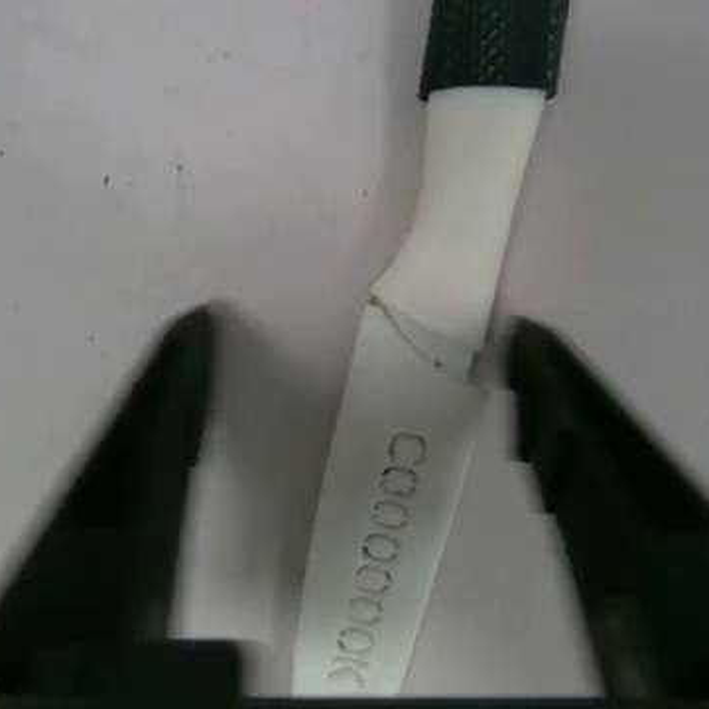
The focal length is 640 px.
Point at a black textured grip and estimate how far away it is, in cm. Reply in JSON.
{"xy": [499, 46], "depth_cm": 10.2}
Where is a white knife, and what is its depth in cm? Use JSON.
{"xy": [426, 475], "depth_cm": 12.5}
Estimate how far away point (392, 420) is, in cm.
12.2
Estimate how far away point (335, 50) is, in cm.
11.7
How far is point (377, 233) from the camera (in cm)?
12.3
